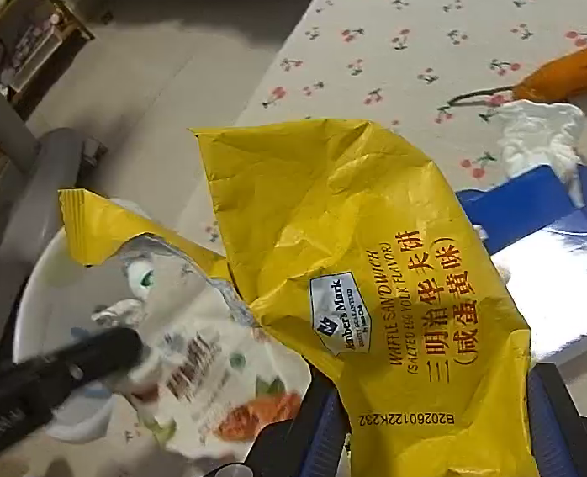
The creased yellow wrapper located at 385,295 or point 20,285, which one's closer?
the creased yellow wrapper located at 385,295
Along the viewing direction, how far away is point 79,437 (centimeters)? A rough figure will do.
approximately 32 cm
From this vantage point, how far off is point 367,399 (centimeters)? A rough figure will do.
approximately 12 cm
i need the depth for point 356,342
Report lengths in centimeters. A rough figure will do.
approximately 11 cm
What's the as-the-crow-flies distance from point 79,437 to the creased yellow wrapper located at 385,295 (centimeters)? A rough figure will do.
approximately 29 cm
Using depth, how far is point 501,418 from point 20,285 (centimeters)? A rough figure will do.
approximately 107 cm
